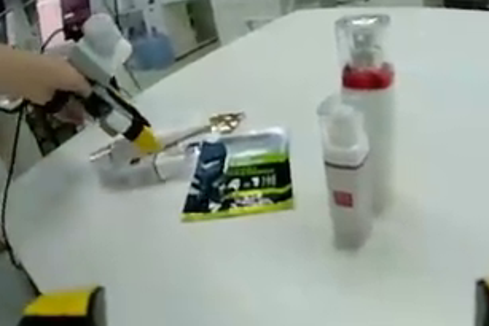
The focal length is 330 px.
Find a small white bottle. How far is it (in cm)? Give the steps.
Pixel: (344, 139)
Endpoints: (325, 174), (367, 170)
Span in the image = sqrt((367 - 325)^2 + (174 - 170)^2) = 42 px
Physical span ≈ 3.0 cm
Distance from the camera = focal length * physical span / span in the image = 330 * 3.0 / 42 = 23.6 cm
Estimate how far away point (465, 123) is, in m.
0.379
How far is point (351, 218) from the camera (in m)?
0.244
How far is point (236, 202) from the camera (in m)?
0.328
